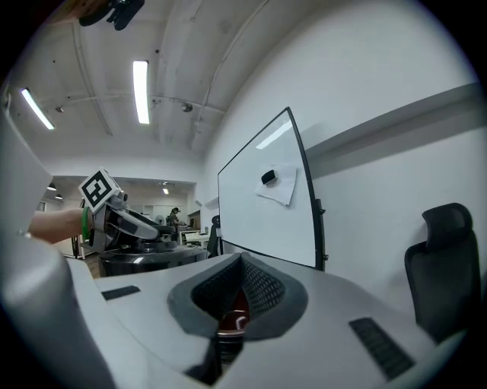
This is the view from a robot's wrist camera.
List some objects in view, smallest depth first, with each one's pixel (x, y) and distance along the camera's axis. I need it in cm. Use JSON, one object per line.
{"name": "fluorescent ceiling light", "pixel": [288, 125], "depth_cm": 57.1}
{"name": "white paper sheet", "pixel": [281, 190], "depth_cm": 61.7}
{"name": "black whiteboard eraser", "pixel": [268, 177], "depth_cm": 66.6}
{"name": "whiteboard", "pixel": [249, 221], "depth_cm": 87.1}
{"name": "black office chair", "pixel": [212, 245], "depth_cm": 163.3}

